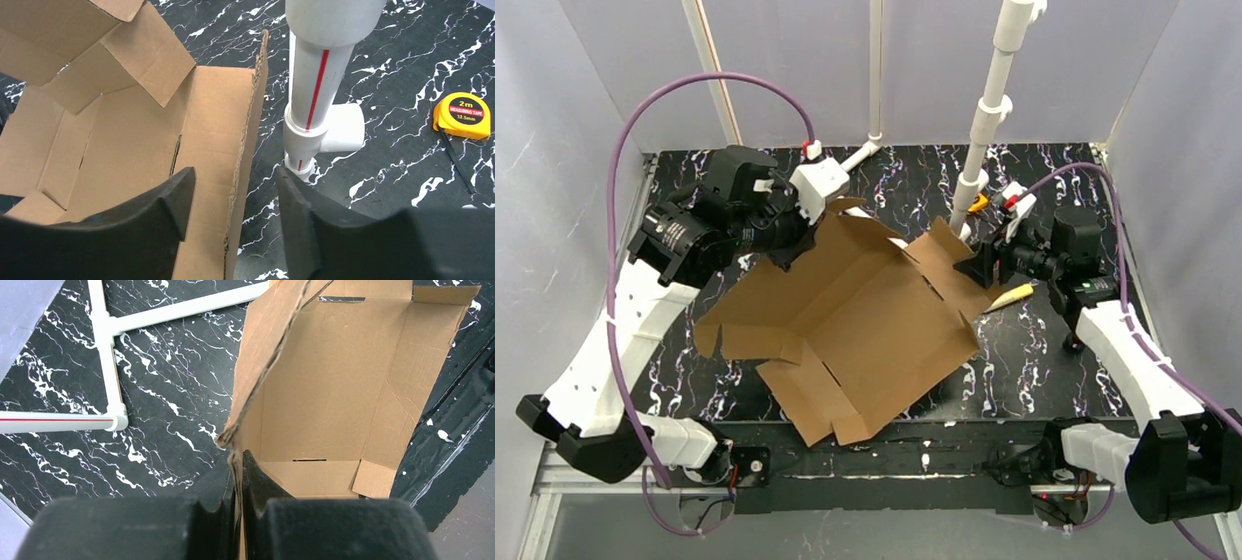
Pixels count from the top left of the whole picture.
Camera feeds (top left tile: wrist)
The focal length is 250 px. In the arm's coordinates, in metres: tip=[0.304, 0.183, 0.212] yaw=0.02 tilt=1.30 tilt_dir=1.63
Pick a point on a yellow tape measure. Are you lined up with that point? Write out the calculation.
Yellow tape measure: at (461, 115)
Going straight down, the gripper lands at: (261, 217)
Error right in the image: about 0.261 m
Error up in the image: about 0.114 m
Image right, in the arm's axes = (cos(yaw), sin(yaw)) = (cos(0.02), sin(0.02)) = (1.000, 0.020)
Image up, in the arm's axes = (-sin(yaw), cos(yaw)) = (-0.020, 1.000)
Move = error right * image right + error up * image up = 0.261 * (1.000, 0.020) + 0.114 * (-0.020, 1.000) = (0.259, 0.119) m
Target = tip + move = (0.304, 0.183) + (0.259, 0.119) = (0.563, 0.302) m
Distance to move = sqrt(0.259^2 + 0.119^2) = 0.285 m
Lined up (within 0.02 m)? 0.285 >= 0.02, so no
